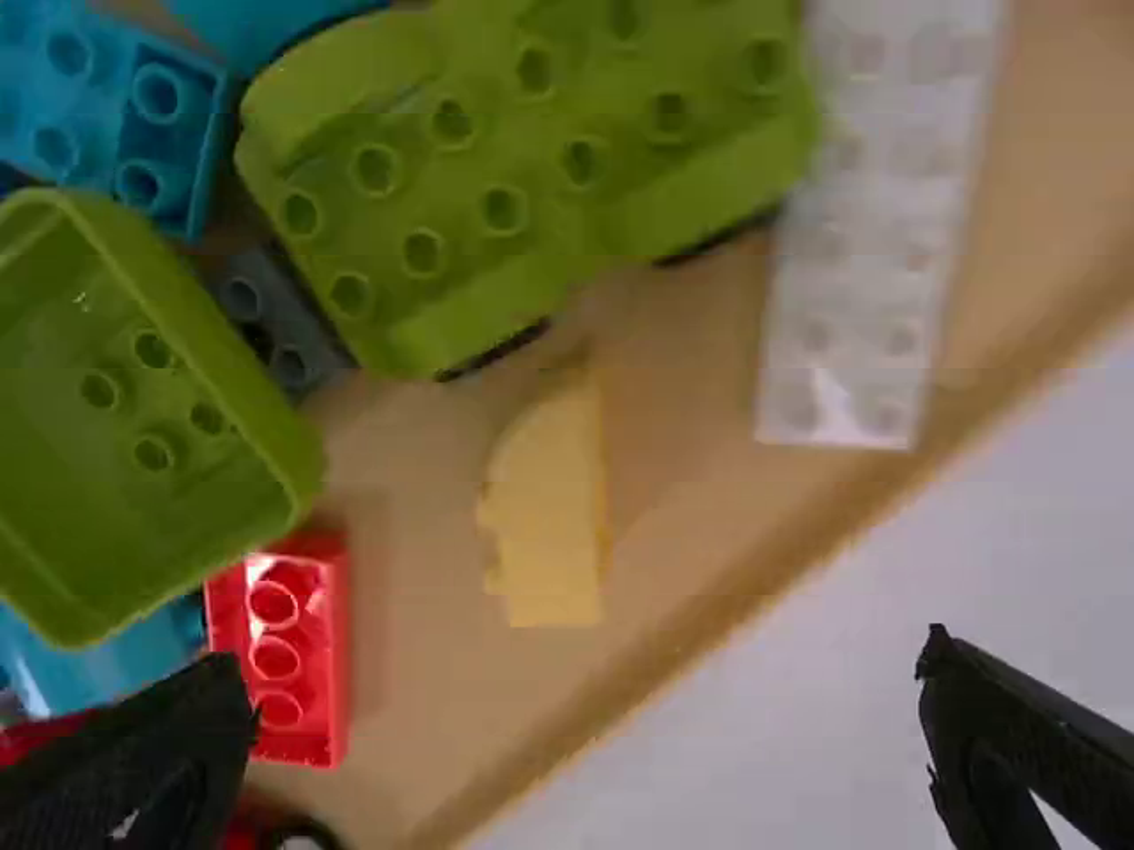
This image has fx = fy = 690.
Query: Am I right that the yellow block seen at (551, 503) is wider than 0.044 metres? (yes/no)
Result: no
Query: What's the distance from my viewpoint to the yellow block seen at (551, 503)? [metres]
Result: Looks like 0.136 metres.
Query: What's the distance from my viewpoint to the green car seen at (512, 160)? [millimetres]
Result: Depth: 122 millimetres.
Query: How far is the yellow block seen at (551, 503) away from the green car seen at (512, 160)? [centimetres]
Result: Roughly 6.4 centimetres in a straight line.
